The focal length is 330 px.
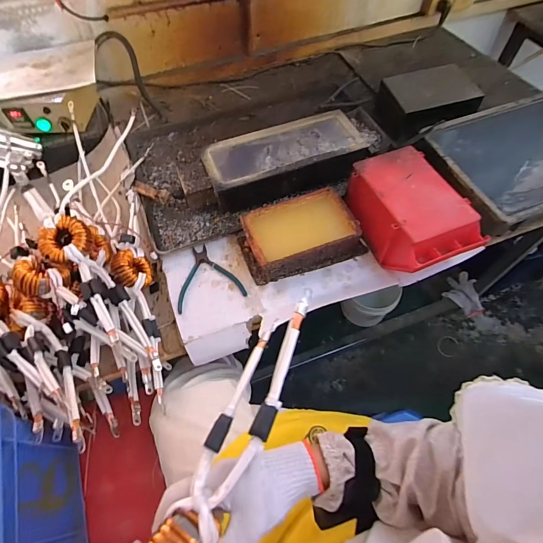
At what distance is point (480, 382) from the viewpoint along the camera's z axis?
0.295m

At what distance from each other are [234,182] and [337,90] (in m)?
0.500

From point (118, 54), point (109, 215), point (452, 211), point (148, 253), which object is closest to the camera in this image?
point (452, 211)

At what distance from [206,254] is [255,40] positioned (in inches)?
29.91

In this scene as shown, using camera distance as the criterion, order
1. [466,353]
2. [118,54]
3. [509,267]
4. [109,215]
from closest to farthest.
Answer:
[109,215] → [118,54] → [509,267] → [466,353]

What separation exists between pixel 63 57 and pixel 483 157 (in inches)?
59.91

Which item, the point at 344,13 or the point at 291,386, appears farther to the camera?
the point at 291,386

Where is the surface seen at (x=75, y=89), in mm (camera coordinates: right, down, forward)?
(-449, -418, 763)

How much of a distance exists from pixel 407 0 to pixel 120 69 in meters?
0.945

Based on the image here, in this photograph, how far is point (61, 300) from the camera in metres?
0.536

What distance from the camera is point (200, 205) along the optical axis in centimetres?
70.8

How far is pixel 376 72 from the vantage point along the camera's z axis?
1060mm

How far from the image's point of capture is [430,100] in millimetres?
817

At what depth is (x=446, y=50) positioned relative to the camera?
3.673 ft

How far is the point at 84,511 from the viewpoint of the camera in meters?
0.527

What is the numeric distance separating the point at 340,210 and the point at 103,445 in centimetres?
60.5

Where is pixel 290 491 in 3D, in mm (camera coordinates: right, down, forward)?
(17, 198, 300)

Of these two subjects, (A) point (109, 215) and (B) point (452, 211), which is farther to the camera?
(A) point (109, 215)

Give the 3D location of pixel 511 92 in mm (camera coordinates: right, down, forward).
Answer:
(714, -534, 991)

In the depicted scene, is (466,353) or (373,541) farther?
(466,353)

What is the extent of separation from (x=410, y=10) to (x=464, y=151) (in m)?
0.657

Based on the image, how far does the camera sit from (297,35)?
1040mm

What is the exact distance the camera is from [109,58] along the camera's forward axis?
949mm
